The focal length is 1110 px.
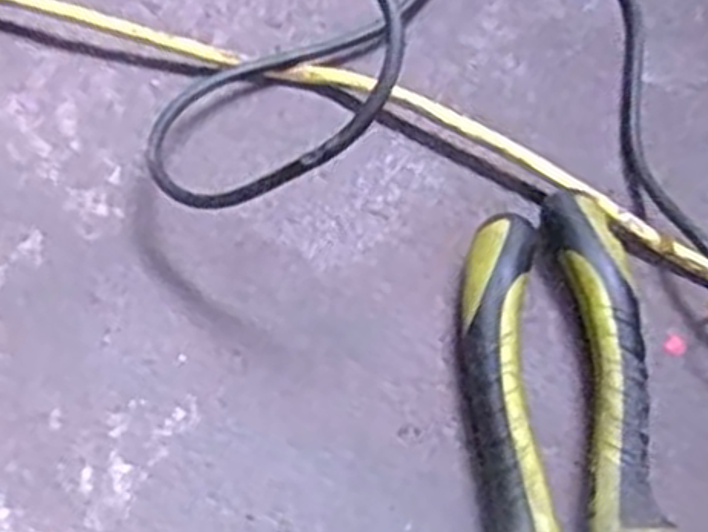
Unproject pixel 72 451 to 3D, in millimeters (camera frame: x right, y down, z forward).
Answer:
(-94, 62, 364)

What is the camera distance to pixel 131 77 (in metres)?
0.431

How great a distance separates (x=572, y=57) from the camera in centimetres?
42.7

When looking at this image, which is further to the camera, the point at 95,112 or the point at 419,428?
the point at 95,112

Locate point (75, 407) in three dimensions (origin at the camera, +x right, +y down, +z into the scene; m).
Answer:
(-0.094, 0.048, 0.371)

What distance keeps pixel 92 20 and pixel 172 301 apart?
11.9cm

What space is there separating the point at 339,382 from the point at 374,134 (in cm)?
9.7

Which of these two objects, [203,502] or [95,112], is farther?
[95,112]

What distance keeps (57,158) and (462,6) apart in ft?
0.545

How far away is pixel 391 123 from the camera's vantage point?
0.414 m

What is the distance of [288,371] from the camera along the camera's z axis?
375 millimetres

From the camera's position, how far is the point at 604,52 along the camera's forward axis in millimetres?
427

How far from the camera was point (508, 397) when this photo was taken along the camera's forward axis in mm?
347

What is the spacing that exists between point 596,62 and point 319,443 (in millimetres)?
181

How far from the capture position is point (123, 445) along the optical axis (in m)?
0.365

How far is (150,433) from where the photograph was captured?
0.367 m

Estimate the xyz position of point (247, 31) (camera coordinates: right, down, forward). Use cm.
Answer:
(-4.2, -9.2, 44.1)

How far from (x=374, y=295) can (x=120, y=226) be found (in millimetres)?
96

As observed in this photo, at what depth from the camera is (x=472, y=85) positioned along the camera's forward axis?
42.3cm

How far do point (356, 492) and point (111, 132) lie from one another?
16.6 cm

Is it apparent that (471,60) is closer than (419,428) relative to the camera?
No
